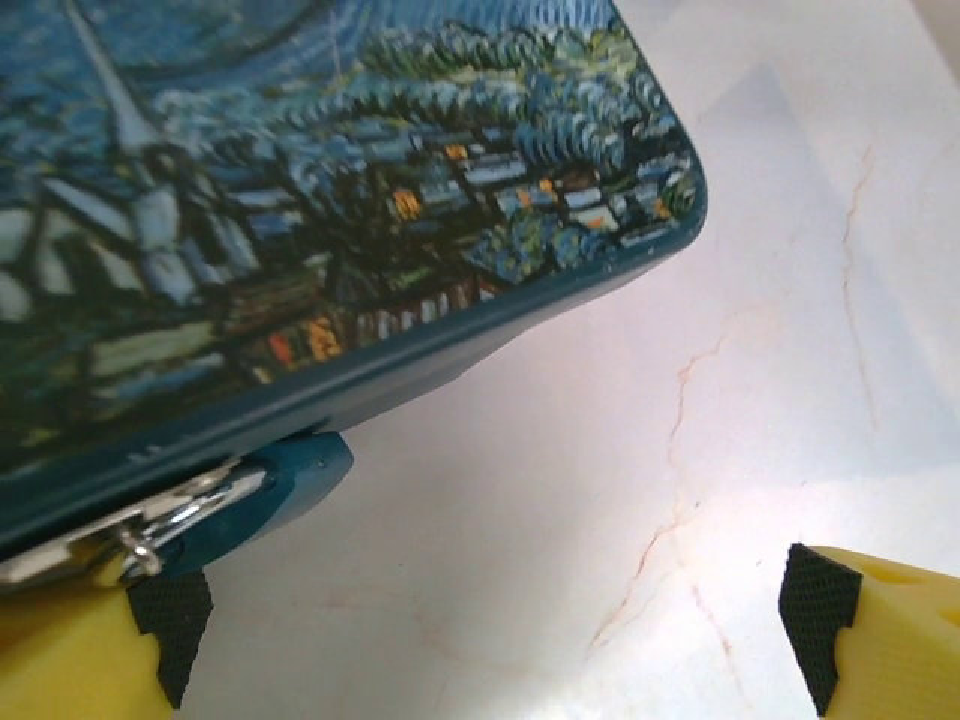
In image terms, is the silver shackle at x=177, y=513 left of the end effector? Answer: yes
